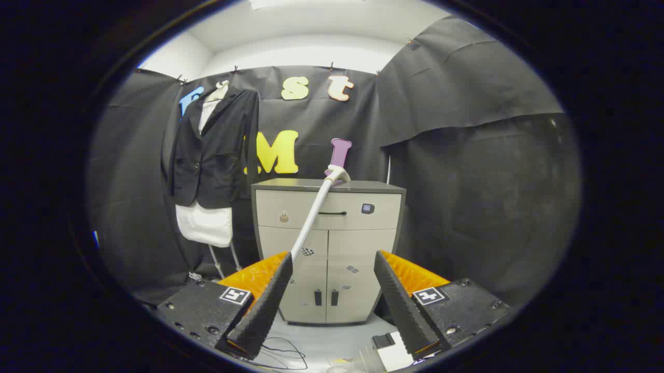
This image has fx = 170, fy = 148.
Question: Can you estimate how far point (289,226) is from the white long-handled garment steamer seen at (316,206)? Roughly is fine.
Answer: 0.13 m

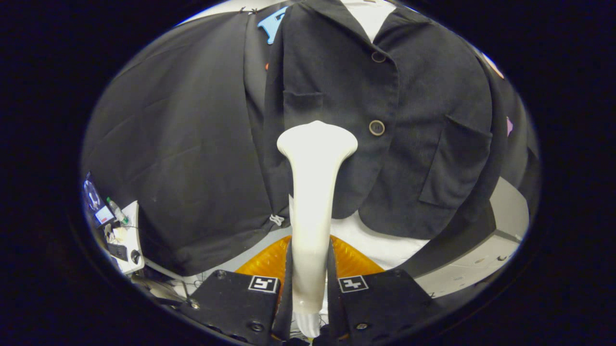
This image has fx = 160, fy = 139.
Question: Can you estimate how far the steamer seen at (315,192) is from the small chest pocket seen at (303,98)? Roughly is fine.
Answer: 0.18 m

